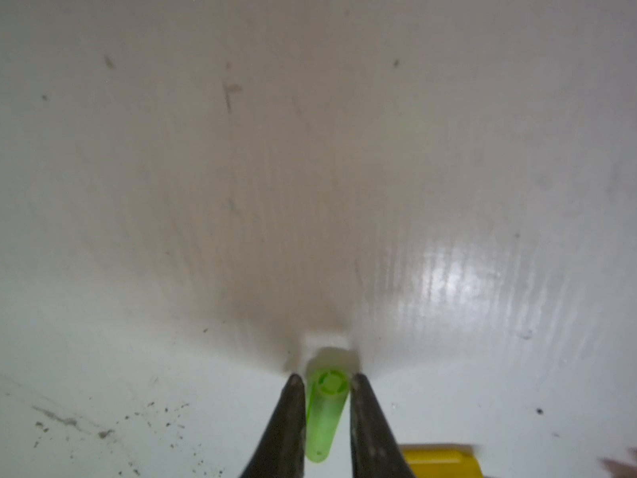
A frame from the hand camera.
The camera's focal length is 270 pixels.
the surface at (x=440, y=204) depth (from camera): 6.8cm
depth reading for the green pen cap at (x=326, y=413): 9.9cm
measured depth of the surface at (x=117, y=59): 6.3cm
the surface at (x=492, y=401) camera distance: 9.6cm
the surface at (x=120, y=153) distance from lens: 7.2cm
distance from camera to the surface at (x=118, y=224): 8.2cm
